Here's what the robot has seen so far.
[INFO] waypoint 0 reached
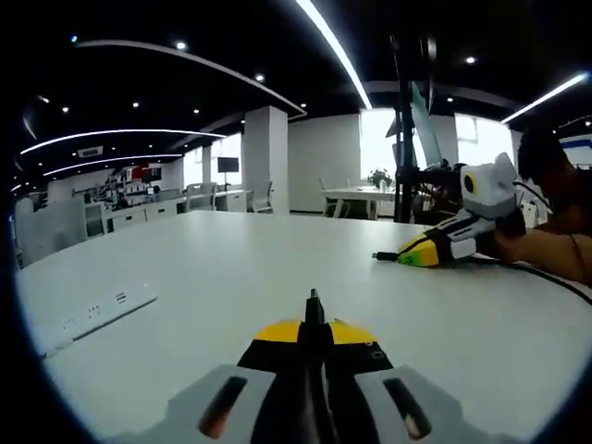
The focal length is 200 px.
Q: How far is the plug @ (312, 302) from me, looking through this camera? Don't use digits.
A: thirteen centimetres
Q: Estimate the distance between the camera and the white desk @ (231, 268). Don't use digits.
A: twenty-two centimetres
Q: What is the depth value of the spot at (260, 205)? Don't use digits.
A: three hundred nineteen centimetres
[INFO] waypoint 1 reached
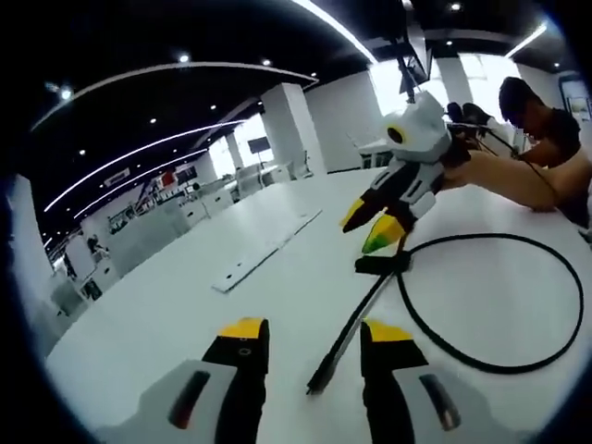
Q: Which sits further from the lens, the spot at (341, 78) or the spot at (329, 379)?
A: the spot at (341, 78)
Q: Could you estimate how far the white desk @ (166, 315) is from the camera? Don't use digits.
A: twenty-three centimetres
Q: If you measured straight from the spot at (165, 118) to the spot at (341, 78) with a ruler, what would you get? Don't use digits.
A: four hundred thirty-five centimetres
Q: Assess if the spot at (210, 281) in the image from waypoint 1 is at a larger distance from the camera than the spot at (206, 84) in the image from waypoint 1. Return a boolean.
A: false
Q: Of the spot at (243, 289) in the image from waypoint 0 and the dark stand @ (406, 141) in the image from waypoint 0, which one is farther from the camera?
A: the dark stand @ (406, 141) in the image from waypoint 0
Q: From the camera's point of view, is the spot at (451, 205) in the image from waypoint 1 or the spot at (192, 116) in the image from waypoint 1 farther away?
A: the spot at (192, 116) in the image from waypoint 1
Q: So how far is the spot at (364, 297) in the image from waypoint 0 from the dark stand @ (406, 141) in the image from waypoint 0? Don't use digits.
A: fifty-six centimetres
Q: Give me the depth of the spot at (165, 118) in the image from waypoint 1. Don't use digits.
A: two hundred eighty-nine centimetres
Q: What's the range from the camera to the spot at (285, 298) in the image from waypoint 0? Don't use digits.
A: sixteen centimetres
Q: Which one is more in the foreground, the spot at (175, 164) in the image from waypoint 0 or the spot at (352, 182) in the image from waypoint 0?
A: the spot at (352, 182) in the image from waypoint 0
